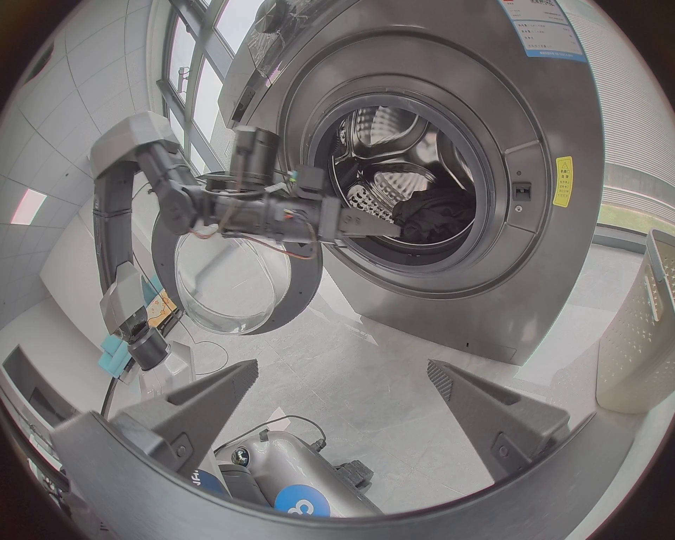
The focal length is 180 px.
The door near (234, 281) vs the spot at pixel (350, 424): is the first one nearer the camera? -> Yes
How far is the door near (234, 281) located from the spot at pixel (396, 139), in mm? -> 543 millimeters
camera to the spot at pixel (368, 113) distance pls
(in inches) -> 16.2 inches
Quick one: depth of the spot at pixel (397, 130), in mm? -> 395 millimeters
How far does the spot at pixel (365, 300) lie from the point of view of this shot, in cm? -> 57.8 centimeters
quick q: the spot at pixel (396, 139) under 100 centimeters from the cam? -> Yes
